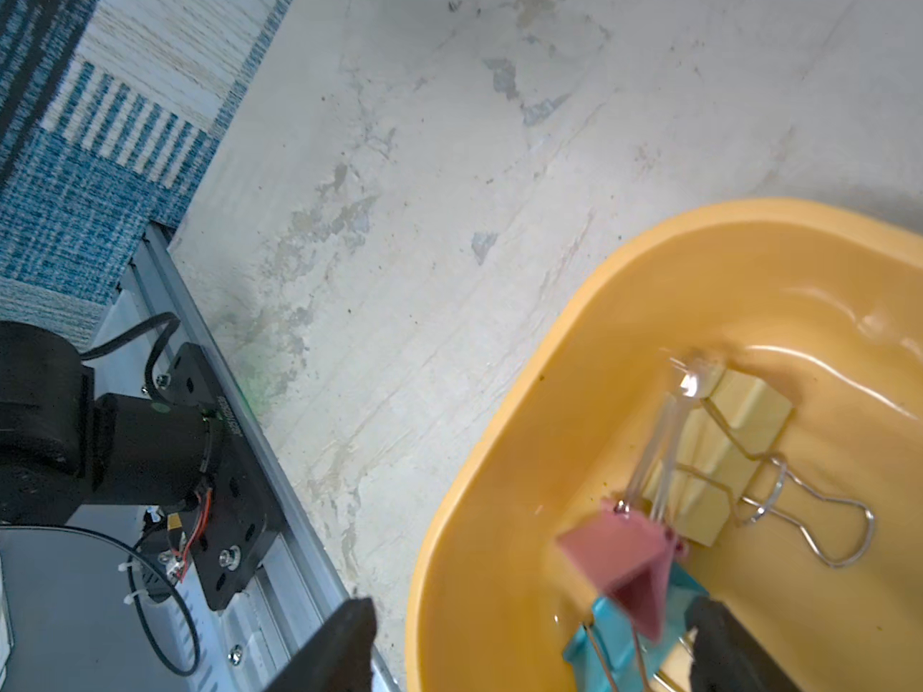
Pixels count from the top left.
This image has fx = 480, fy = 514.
The side of the image the teal clip at pixel (594,683) must move toward to reach the yellow clip at pixel (740,438) is the right.
The way the teal clip at pixel (594,683) must go, vertically in the frame, to land at the yellow clip at pixel (740,438) is up.
The correct sideways move for the gripper to avoid the pink clip at pixel (618,554) is to the left.
the on-screen vertical direction for getting the pink clip at pixel (618,554) to the teal clip at pixel (594,683) is down
